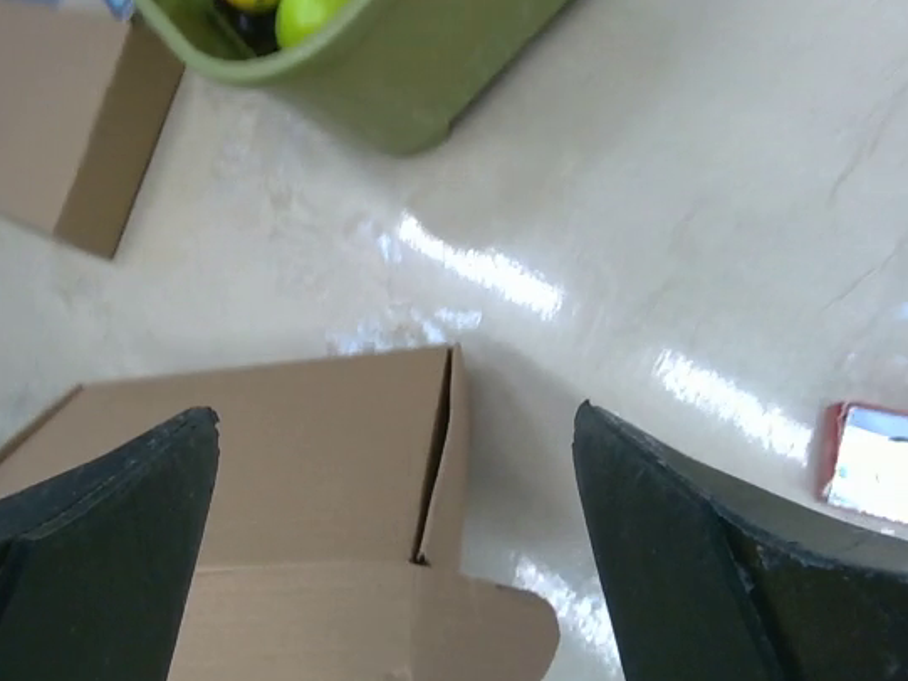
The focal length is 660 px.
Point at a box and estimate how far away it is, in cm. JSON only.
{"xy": [46, 101], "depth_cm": 55.2}
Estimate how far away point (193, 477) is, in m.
0.133
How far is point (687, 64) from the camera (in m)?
0.394
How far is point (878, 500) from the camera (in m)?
0.292
